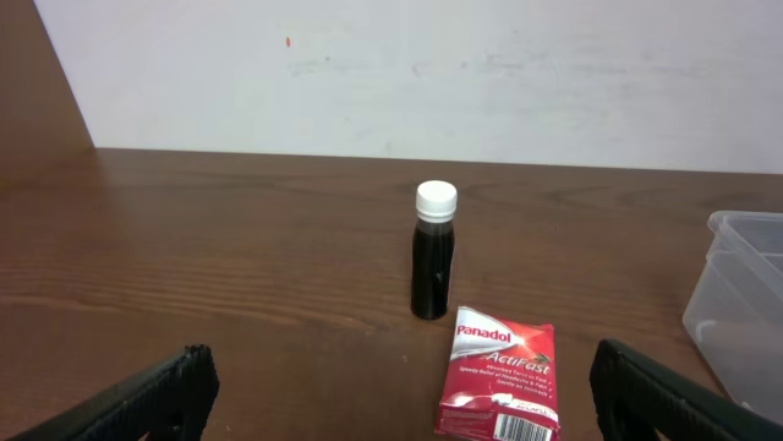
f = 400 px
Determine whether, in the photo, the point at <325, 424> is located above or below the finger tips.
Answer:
The point at <325, 424> appears below the finger tips in the photo.
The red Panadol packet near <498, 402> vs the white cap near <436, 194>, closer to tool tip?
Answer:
Closer one's the red Panadol packet.
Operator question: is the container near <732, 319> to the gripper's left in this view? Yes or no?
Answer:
no
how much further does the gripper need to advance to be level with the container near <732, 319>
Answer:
About 0.143 metres along the axis.
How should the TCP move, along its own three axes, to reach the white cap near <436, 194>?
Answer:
Shift 0.030 metres right, 0.036 metres down and 0.196 metres forward.
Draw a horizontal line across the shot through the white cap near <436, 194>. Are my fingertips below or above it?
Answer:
In the shot, the fingertips are below the white cap near <436, 194>.
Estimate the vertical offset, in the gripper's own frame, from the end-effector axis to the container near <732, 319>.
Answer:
The gripper's vertical error to the container near <732, 319>, expressed in its own frame, is 0.107 metres down.
